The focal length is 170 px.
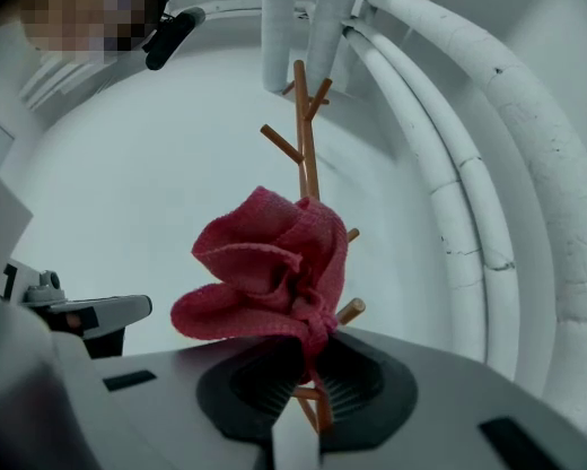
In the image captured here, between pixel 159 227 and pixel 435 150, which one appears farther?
pixel 159 227

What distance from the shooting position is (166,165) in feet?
1.562

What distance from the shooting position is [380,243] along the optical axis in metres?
0.467

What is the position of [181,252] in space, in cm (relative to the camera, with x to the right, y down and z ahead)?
(-30.3, 4.5, 42.1)

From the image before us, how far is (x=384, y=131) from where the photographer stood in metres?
0.563

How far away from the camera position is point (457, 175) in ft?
0.557

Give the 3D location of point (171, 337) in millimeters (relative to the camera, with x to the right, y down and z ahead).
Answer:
(-331, 264, 363)

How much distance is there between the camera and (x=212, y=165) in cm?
48.9

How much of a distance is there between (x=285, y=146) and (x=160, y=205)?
0.426 meters

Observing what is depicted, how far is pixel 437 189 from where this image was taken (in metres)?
0.199

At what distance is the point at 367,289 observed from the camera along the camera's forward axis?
17.03 inches

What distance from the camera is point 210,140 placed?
51.0 centimetres

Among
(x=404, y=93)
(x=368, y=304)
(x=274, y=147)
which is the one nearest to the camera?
(x=404, y=93)

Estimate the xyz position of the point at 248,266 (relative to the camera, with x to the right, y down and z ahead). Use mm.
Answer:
(-25, 17, 93)

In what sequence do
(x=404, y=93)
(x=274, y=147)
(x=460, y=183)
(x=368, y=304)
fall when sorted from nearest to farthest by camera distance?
(x=460, y=183), (x=404, y=93), (x=368, y=304), (x=274, y=147)

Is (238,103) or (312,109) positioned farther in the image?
(238,103)

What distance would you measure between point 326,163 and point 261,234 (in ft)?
1.626

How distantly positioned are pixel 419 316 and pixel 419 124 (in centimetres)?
52.1

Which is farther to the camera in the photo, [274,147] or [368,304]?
[274,147]

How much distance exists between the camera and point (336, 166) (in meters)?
0.515

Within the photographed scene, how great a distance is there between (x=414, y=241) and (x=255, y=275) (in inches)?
22.13

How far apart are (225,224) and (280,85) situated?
2.453 feet

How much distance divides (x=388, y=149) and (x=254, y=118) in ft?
1.660
